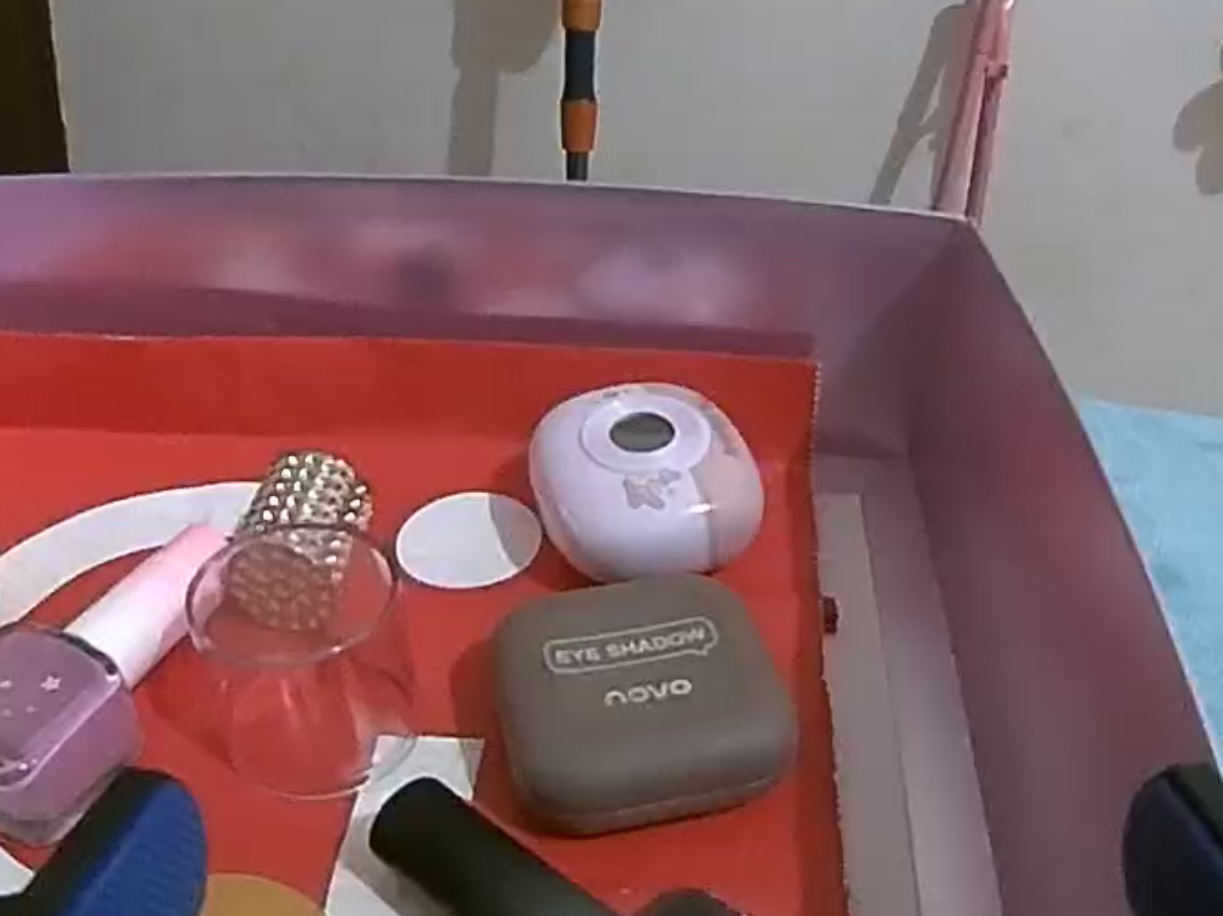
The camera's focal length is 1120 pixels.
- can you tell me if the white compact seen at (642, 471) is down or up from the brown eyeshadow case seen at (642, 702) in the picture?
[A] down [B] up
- B
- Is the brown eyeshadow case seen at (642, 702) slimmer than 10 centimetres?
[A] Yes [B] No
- A
